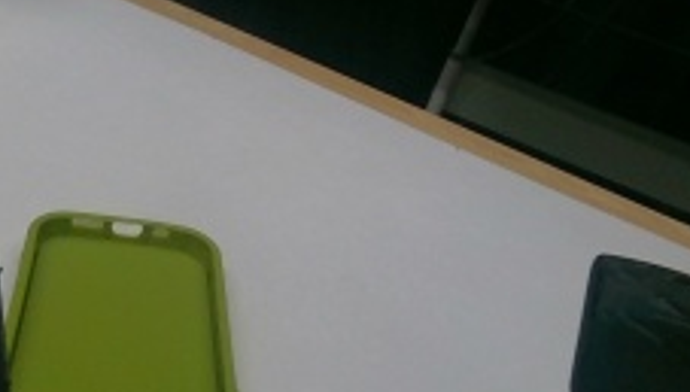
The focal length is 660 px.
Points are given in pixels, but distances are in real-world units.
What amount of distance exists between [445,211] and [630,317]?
0.997 feet

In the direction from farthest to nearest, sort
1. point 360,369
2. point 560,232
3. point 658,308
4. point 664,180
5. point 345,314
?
point 664,180 → point 560,232 → point 345,314 → point 360,369 → point 658,308

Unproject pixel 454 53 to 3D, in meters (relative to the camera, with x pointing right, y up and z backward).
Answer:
(0.275, 0.370, -1.832)

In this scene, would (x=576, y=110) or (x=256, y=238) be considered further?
(x=576, y=110)

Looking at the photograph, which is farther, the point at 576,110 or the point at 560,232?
the point at 576,110

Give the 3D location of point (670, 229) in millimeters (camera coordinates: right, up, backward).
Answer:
(227, -25, -513)

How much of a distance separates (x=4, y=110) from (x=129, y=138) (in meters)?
0.066

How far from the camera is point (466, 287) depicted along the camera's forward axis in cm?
32.7

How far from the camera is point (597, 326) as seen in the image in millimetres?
90

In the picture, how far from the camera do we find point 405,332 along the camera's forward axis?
28.3cm

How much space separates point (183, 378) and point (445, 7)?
5.844 ft

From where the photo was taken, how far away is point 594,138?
5.900ft

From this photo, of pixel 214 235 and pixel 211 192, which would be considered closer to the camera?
pixel 214 235

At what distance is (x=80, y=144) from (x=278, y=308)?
0.458 feet

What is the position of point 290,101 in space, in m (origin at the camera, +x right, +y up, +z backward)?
(-0.038, 0.063, -0.450)

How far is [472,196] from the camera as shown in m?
0.418

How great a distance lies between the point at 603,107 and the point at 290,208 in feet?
5.778

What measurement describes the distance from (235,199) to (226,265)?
0.055 m

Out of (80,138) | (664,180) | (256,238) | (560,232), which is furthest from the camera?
(664,180)

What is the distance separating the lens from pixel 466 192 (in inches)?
16.48

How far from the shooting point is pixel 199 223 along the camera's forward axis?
0.977 feet

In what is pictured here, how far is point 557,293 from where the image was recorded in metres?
0.353

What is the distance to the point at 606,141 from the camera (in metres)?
1.788
